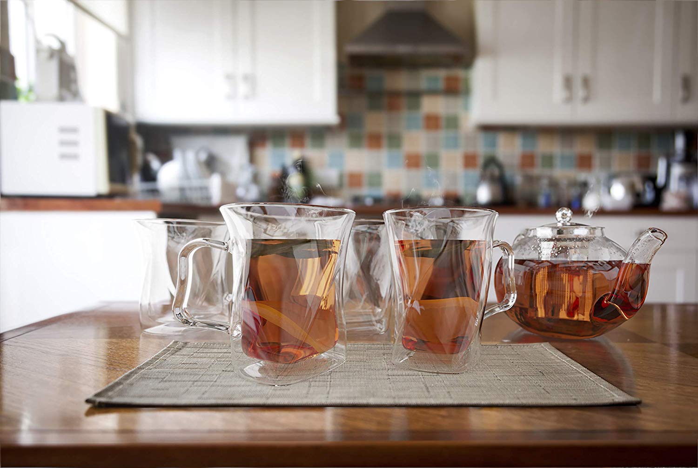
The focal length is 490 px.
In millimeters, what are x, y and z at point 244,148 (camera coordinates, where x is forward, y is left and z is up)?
(2824, 599, 489)

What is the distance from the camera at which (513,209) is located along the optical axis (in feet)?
7.37

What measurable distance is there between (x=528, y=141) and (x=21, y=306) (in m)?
2.62

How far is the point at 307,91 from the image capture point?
253cm

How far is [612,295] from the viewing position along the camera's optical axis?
0.54 m

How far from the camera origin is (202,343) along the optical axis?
1.79 ft

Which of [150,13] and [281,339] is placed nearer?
[281,339]

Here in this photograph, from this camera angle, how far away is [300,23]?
253 centimetres

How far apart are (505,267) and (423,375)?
0.44 feet

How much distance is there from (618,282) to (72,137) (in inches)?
76.3

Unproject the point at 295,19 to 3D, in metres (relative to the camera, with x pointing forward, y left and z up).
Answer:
(2.53, 0.27, 1.10)

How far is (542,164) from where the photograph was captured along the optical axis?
291 cm

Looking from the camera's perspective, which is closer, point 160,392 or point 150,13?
point 160,392

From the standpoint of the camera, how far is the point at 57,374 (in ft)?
1.42

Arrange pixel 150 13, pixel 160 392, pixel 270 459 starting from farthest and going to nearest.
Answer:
1. pixel 150 13
2. pixel 160 392
3. pixel 270 459

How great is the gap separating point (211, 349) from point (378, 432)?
260mm

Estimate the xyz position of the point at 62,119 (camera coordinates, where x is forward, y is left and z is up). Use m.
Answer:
(1.86, 1.08, 0.43)

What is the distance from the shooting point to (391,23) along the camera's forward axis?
2588 millimetres

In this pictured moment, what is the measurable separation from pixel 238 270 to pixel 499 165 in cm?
262

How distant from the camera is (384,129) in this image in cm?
290

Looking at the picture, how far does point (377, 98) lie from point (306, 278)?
2.62 metres

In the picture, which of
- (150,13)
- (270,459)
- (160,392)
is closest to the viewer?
(270,459)
